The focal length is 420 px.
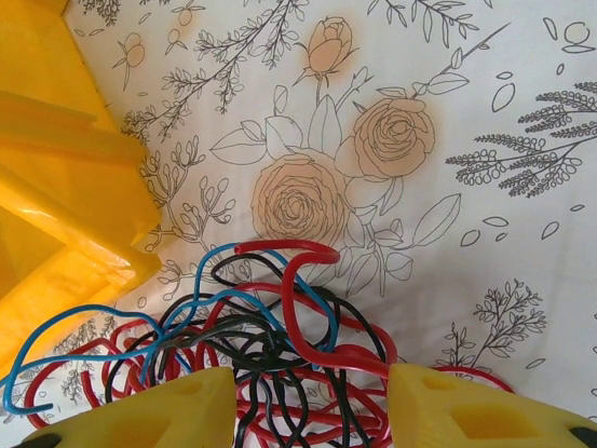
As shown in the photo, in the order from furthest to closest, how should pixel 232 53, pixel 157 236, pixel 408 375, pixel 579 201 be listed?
1. pixel 157 236
2. pixel 232 53
3. pixel 579 201
4. pixel 408 375

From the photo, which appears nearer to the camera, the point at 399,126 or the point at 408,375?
the point at 408,375

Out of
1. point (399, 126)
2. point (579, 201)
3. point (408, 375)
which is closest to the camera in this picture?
point (408, 375)

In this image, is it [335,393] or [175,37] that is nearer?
[335,393]

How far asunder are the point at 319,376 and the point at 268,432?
31 millimetres

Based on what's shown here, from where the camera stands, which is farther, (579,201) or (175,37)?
(175,37)

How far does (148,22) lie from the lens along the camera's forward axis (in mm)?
181

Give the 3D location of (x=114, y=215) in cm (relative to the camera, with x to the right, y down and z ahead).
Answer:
(-6.7, -0.3, 15.5)

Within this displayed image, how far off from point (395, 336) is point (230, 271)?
0.223ft

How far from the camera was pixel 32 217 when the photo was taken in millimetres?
125

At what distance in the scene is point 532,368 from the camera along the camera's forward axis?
0.120 m

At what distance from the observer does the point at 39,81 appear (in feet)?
0.539

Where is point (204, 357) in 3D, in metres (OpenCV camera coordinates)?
(-0.036, 0.051, 0.160)

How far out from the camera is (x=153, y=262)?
0.151 metres

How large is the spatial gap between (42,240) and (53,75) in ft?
0.271

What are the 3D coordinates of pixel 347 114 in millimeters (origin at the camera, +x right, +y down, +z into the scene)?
(16, -37, 142)

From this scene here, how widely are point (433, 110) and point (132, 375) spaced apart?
161mm

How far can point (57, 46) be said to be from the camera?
18.7cm

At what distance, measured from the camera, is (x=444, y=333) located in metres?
0.131

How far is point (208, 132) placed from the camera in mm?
169

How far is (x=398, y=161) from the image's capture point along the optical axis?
0.135 meters

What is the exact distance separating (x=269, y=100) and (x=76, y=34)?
0.116 meters

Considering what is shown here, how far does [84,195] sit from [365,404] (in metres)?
0.118
